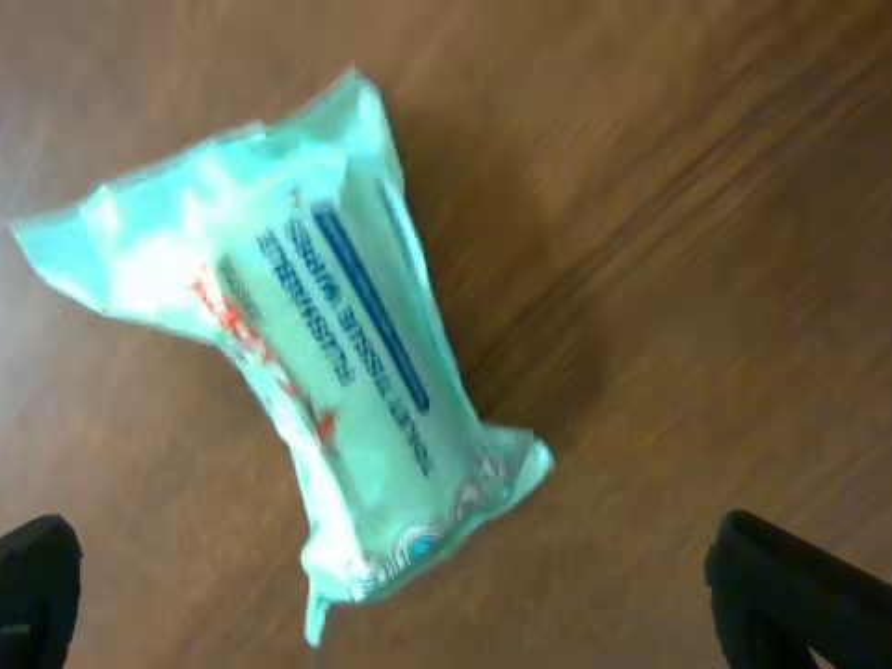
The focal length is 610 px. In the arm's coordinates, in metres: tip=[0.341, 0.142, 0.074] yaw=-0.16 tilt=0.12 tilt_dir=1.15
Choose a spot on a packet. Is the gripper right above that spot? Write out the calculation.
Packet: at (242, 249)
Spot straight below the gripper: (406, 434)
Gap right in the picture ≈ -0.032 m
Gap up in the picture ≈ 0.039 m
Picture right, in the arm's axes = (cos(yaw), sin(yaw)) = (cos(-0.16), sin(-0.16)) = (0.987, -0.159)
Picture up, in the arm's axes = (-sin(yaw), cos(yaw)) = (0.159, 0.987)
Move = gap right · picture right + gap up · picture up = -0.032 · (0.987, -0.159) + 0.039 · (0.159, 0.987) = (-0.025, 0.044) m
Goal = tip + move = (0.341, 0.142) + (-0.025, 0.044) = (0.316, 0.186) m
Length of the move = √((-0.025)² + 0.044²) = 0.051 m
Lined up (within 0.02 m)? 0.051 ≥ 0.02, so no
